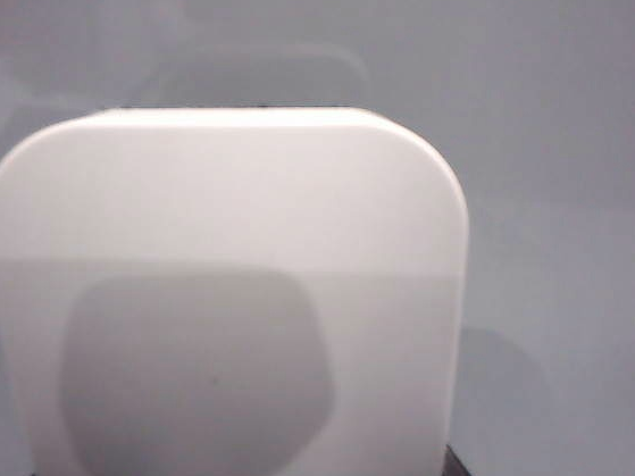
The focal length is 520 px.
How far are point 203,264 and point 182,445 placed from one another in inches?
1.09

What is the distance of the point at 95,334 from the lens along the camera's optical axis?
0.070m

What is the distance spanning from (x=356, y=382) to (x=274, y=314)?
0.016 meters

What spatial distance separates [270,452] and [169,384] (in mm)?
18

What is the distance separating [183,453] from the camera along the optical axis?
75 millimetres

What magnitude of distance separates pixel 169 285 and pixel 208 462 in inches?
1.09

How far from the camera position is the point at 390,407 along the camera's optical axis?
0.244 ft

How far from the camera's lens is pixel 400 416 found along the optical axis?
7.5 cm

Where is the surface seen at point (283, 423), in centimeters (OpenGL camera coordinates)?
(-0.5, -2.7, -7.4)

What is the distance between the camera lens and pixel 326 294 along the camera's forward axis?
7.0 centimetres

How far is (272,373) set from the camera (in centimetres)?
7.2

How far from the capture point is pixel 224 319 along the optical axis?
7.0 centimetres

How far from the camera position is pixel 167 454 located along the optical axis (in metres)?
0.075

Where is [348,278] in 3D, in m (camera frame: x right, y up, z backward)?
(0.004, -0.005, -0.069)

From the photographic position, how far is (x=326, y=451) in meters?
0.076

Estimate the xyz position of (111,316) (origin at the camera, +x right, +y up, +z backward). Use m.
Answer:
(-0.028, -0.011, -0.069)
